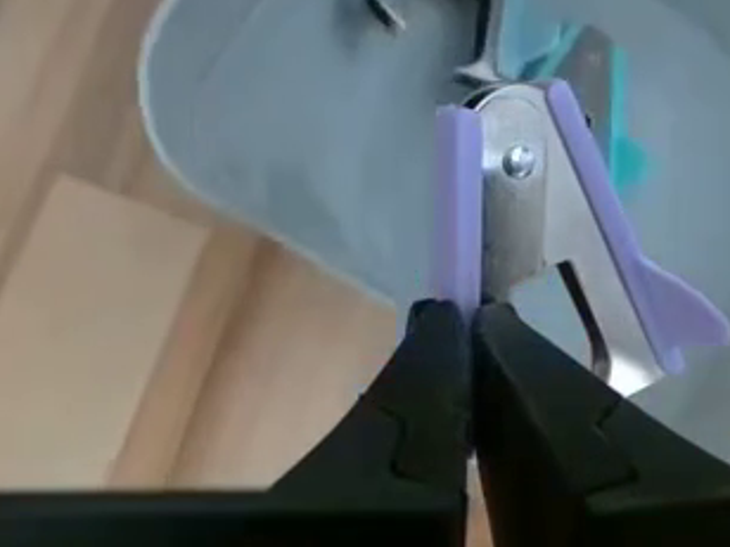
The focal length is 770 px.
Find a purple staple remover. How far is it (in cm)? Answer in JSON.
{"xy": [529, 207], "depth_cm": 12.6}
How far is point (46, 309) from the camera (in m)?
0.192
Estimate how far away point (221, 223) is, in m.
0.204
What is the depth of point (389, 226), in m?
0.215
